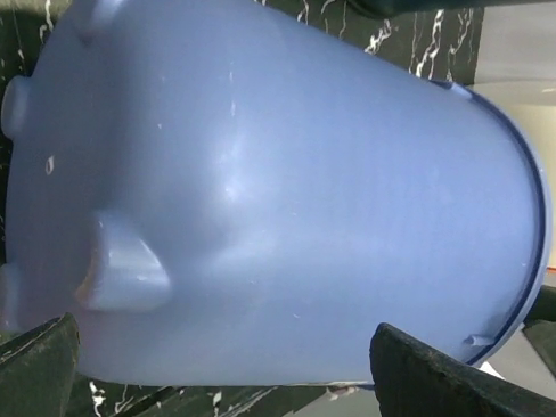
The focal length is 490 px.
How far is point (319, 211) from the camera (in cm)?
20.0
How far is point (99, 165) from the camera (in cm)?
18.5
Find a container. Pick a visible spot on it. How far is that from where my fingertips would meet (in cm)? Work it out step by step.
Where the fingertips would meet: at (221, 324), depth ~ 14.9 cm
Container: at (275, 195), depth ~ 18.7 cm
Ahead = object depth - fingertip depth = 18.7 - 14.9 = 3.8 cm
Right of the fingertips ~ 2.0 cm
Down from the fingertips ~ -4.4 cm
Straight-line distance = sqrt(ahead**2 + right**2 + down**2) = sqrt(3.8**2 + 2.0**2 + (-4.4)**2) = 6.1 cm
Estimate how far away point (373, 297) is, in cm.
23.4
